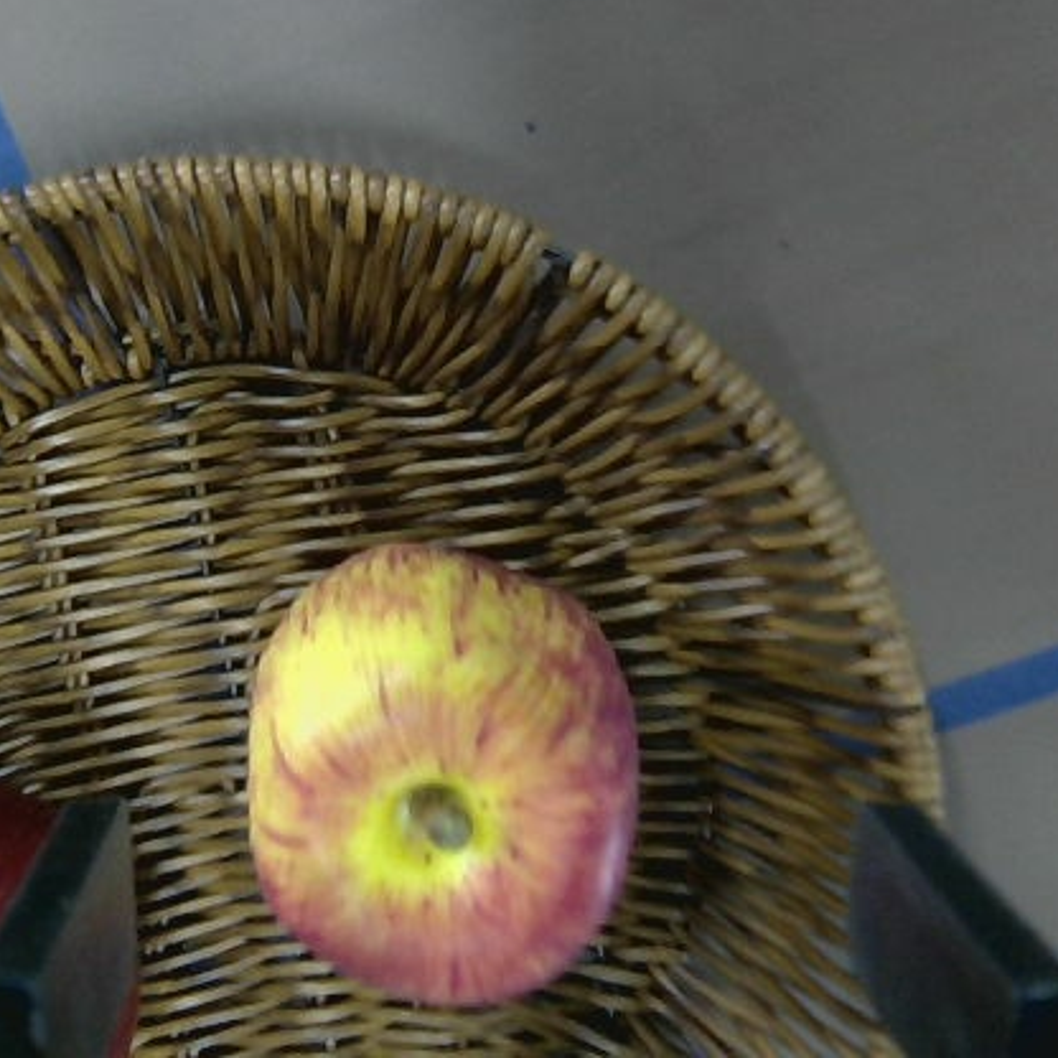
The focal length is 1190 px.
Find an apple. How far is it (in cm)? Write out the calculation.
Pixel: (443, 738)
Edge pixels: (442, 548), (442, 1003)
Apparent size = 1003 - 548 = 455 px
Actual size ~ 7.8 cm
Depth = focal length * actual size / apparent size = 1190 * 7.8 / 455 = 20.4 cm
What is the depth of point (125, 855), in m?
0.138
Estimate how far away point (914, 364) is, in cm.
24.6
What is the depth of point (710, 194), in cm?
24.3
